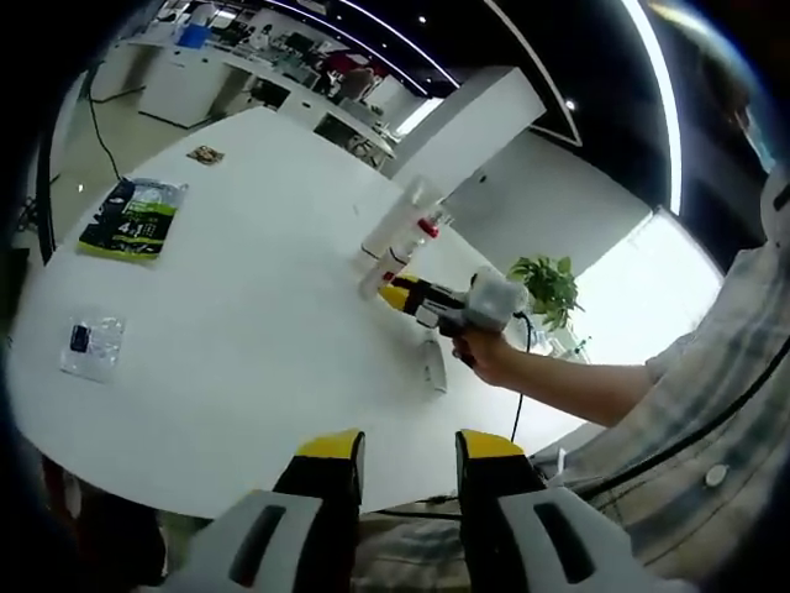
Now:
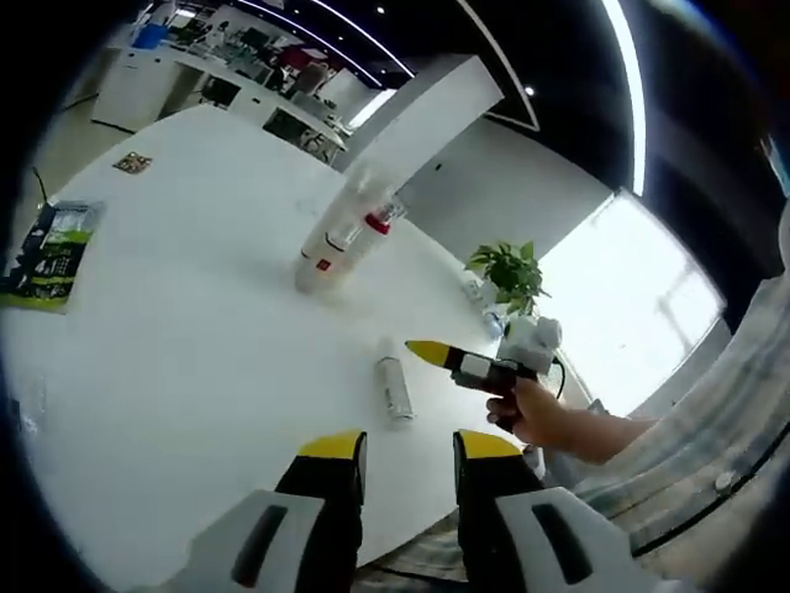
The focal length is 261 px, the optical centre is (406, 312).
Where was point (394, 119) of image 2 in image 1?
[441, 128]
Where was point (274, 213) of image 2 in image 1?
[334, 213]
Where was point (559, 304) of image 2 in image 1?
[594, 321]
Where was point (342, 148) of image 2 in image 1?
[390, 155]
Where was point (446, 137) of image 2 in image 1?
[491, 149]
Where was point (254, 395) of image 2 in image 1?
[318, 355]
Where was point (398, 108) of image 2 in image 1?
[445, 117]
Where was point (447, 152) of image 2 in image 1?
[492, 164]
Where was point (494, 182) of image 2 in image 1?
[537, 196]
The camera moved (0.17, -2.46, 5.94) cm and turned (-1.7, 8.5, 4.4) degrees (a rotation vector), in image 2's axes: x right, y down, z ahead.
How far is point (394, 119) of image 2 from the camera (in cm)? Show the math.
Same point in image 1: (441, 128)
Lens distortion: too large to triangulate
Depth by eye ≈ 206.4 cm
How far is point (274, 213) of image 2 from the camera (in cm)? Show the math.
Same point in image 1: (334, 213)
Lens distortion: too large to triangulate
Depth by eye ≈ 40.3 cm
